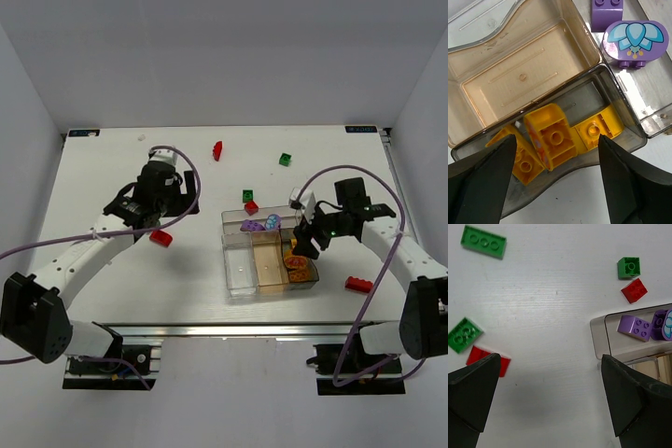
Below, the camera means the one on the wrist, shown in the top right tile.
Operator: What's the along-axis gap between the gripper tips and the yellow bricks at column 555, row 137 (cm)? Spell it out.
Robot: three centimetres
